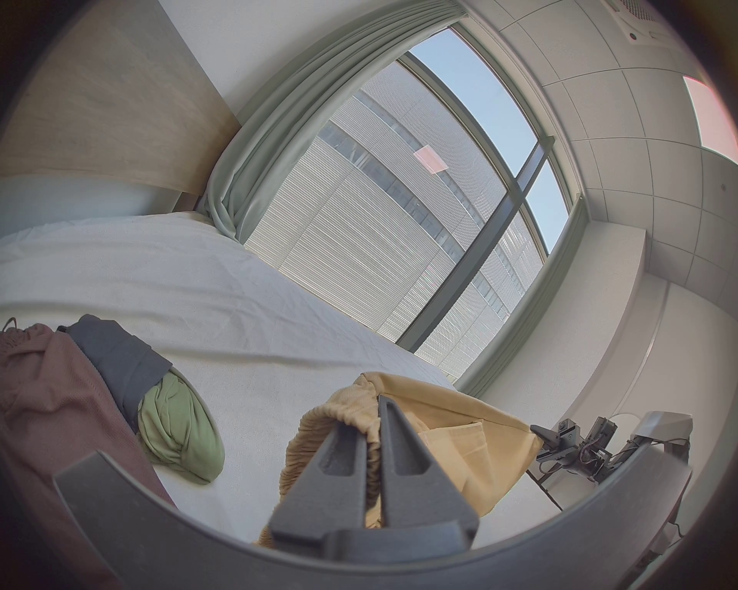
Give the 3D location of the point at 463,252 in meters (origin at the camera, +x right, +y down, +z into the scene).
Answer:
(0.770, -0.340, 1.486)

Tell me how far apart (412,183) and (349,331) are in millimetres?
1005

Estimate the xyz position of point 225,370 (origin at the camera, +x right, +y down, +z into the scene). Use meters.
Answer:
(-0.248, 0.132, 0.291)

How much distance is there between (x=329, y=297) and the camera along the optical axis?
50.02 inches

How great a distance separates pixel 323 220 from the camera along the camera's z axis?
43.36 inches

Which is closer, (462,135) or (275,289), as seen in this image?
(275,289)

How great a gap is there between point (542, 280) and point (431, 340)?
4.291 feet

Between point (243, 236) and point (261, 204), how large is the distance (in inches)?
7.75

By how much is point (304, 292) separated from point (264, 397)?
0.721 meters

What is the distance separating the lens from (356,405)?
7.1 centimetres

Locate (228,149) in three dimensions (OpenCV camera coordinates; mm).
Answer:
(-606, -641, 640)

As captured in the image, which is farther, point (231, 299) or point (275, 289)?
point (275, 289)

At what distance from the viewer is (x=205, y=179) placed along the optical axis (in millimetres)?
670

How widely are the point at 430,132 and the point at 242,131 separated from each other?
1.145 metres

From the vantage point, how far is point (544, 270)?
5.094ft

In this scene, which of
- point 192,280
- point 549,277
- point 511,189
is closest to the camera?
point 192,280

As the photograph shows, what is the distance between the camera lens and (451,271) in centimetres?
150.8

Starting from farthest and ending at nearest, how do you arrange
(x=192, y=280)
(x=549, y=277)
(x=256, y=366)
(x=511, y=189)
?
(x=549, y=277), (x=511, y=189), (x=192, y=280), (x=256, y=366)

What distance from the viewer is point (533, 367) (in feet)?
5.017

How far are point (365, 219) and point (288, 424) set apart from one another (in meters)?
1.122

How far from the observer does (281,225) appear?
3.407 ft

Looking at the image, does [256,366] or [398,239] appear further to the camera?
[398,239]

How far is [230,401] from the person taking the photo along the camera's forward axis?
250 mm
